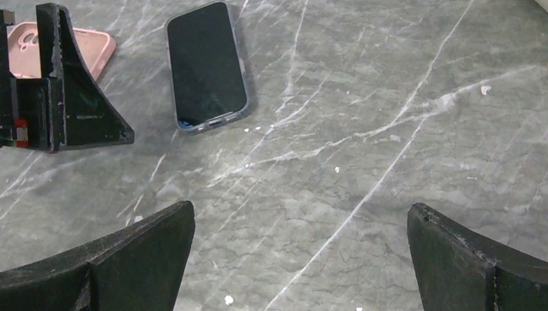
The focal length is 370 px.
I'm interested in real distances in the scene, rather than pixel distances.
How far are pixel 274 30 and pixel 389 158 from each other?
0.609 ft

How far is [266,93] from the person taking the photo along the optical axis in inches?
13.85

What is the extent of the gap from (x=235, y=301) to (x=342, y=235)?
0.309 feet

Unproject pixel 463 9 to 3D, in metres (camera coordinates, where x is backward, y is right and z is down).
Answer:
(-0.330, 0.179, -0.137)

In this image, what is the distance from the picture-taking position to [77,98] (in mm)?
298

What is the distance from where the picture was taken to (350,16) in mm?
364

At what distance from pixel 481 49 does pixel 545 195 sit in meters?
0.14

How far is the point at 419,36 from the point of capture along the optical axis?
0.33 m

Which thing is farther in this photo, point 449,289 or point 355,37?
point 355,37

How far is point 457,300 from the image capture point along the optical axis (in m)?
0.09

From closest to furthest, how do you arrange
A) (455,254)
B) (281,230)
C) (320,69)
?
(455,254) → (281,230) → (320,69)

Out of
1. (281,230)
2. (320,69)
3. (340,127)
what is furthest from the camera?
(320,69)

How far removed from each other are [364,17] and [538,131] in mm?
190

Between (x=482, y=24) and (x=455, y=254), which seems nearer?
(x=455, y=254)

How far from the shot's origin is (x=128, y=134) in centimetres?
34.1

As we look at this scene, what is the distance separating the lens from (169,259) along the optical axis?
5.09 inches

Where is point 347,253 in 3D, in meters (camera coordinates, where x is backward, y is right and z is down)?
(-0.268, 0.055, 0.073)

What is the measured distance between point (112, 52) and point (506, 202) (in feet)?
1.39

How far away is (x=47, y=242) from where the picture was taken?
1.148 feet

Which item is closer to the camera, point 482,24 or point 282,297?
point 282,297

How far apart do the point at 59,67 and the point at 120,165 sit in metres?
0.12

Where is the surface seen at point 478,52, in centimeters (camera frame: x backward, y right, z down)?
(-30.6, 18.0, -9.1)

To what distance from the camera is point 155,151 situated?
0.36 metres
